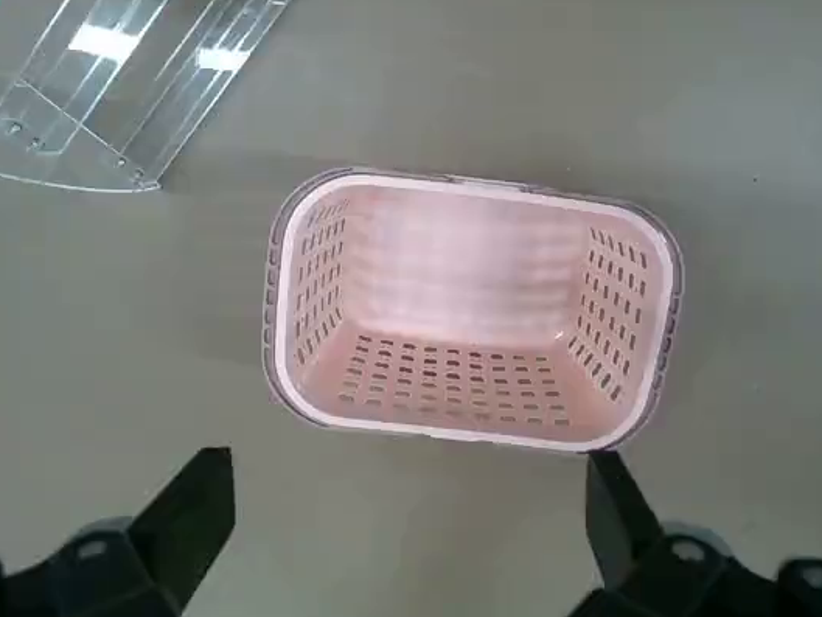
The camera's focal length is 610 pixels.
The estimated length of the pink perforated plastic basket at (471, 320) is 0.298 m.
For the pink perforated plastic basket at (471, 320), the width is 0.200 m.
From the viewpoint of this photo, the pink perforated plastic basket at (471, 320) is 0.616 m away.
